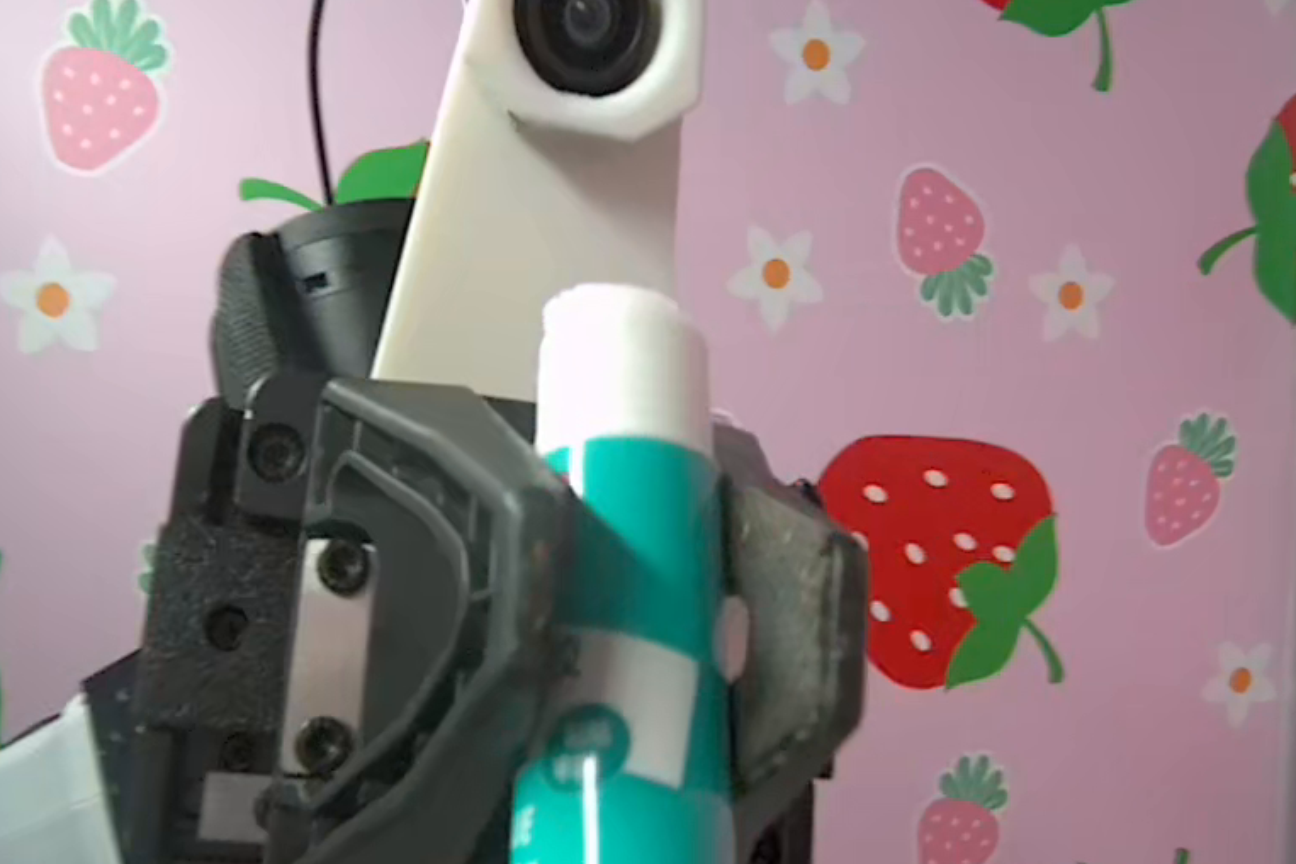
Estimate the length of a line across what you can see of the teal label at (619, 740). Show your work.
Actual span ≈ 1.8 cm
Edges: (539, 740), (726, 740)
Span in pixels = 726 − 539 = 187 px
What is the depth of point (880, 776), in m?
0.760
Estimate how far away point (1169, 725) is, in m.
0.800
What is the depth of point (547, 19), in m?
0.174
